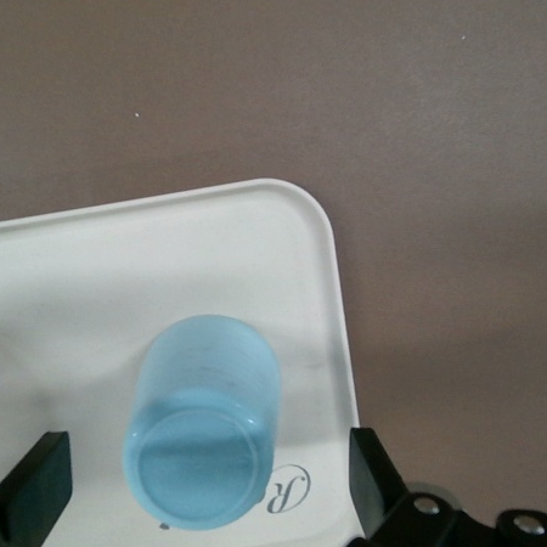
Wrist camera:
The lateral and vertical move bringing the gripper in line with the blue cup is 0.2 cm left and 0.5 cm up.
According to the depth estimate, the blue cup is 16.6 cm from the camera.
